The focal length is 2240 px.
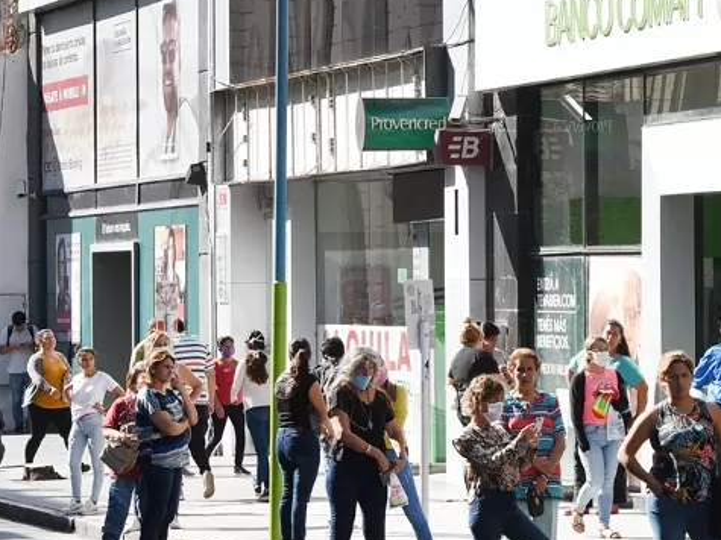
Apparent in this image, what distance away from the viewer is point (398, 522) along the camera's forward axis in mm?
20890

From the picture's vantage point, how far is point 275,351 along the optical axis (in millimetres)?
18385

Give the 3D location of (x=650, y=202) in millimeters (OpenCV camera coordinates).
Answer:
(2738, -641, 21042)

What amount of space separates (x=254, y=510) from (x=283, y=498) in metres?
4.14

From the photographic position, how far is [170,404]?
17.3 metres

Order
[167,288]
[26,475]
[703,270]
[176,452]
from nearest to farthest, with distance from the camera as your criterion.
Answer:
1. [176,452]
2. [703,270]
3. [26,475]
4. [167,288]

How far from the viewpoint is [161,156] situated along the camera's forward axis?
33017mm

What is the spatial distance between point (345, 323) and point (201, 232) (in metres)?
3.86

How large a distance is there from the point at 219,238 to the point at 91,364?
8.88 metres

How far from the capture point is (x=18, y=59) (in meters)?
39.3

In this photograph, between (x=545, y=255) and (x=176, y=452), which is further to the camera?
(x=545, y=255)

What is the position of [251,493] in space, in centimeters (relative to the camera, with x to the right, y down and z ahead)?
(-118, 243, 2449)

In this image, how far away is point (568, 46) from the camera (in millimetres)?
21878

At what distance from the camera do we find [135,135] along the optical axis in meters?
34.2

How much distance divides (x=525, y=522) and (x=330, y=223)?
15.7m

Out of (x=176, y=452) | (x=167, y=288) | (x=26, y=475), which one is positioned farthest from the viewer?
(x=167, y=288)

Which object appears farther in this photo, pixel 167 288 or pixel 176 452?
pixel 167 288

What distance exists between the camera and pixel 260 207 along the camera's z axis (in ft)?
100.0

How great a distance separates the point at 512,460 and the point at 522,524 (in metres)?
0.44

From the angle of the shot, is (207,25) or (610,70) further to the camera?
(207,25)

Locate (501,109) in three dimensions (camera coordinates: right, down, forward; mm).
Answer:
(1487, -1692, 23608)

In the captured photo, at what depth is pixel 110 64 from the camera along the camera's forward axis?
35.5m

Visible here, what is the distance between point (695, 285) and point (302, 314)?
9304mm
